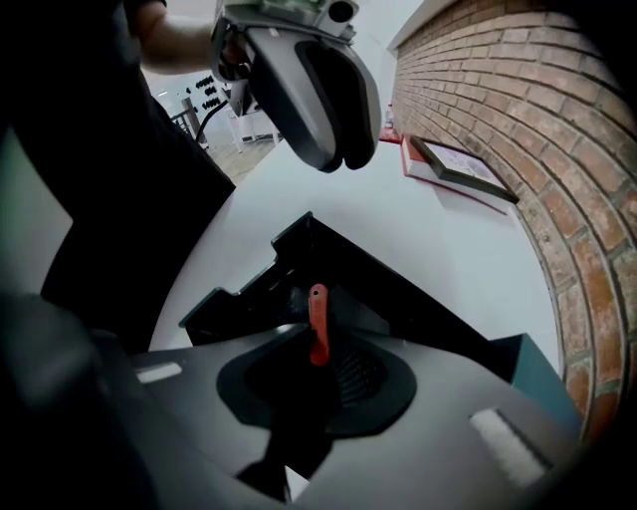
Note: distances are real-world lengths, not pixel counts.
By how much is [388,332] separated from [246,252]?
0.176 meters

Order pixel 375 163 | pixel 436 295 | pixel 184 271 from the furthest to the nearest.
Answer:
pixel 375 163 > pixel 184 271 > pixel 436 295

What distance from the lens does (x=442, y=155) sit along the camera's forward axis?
20.2 cm

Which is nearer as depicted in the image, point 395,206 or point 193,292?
point 193,292

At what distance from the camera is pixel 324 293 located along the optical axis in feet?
0.420

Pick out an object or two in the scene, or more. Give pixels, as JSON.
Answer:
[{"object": "utility knife", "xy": [317, 322]}]

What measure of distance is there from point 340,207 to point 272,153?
0.235 meters

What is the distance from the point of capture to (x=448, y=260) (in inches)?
5.96

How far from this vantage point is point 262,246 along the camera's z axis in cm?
17.2

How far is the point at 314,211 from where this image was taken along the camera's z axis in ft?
0.646

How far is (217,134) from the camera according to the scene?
1895 millimetres

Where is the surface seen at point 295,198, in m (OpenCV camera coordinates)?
(-0.040, -0.078, 0.211)

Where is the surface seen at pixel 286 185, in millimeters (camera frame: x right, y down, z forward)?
(-59, -107, 229)

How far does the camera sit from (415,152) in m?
0.223

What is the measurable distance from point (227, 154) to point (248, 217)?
253.9 cm

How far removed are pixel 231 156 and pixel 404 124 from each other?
2197 millimetres

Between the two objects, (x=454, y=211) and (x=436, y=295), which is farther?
(x=454, y=211)

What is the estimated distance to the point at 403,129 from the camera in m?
1.045
